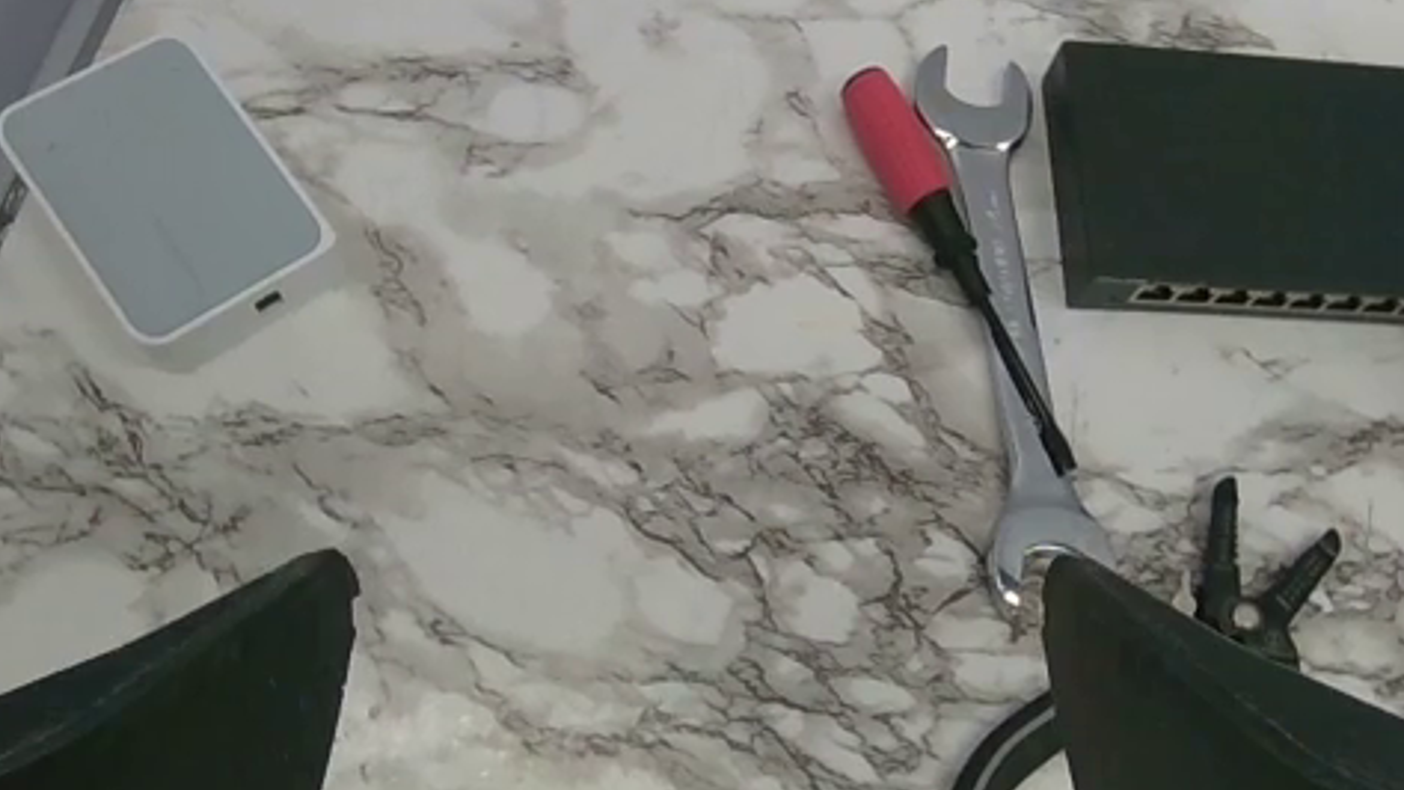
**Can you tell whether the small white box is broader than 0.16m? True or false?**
false

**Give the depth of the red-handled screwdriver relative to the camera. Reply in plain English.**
Seen from the camera, the red-handled screwdriver lies at a depth of 0.414m.

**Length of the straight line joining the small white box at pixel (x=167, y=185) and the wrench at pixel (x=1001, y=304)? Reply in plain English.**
Between the small white box and the wrench, the distance is 0.283m.

